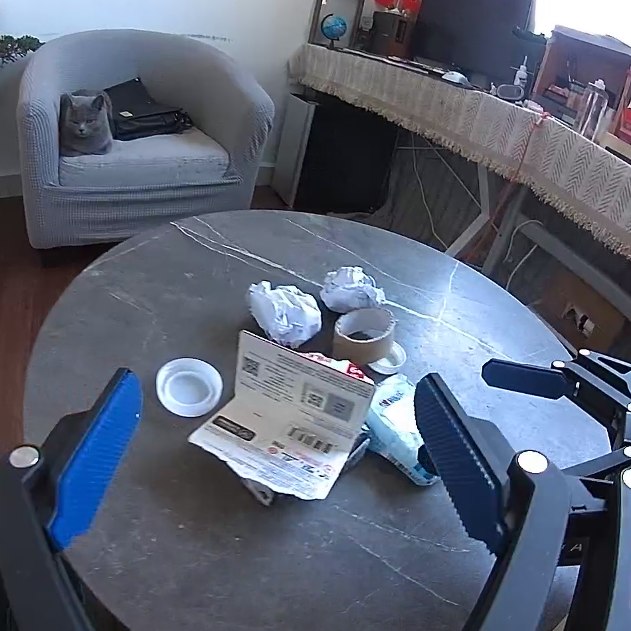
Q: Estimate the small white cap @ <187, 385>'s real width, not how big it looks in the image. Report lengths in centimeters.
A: Around 4.1cm
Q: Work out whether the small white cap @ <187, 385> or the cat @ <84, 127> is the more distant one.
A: The cat
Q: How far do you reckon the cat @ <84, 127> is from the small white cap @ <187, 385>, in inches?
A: Around 33.8in
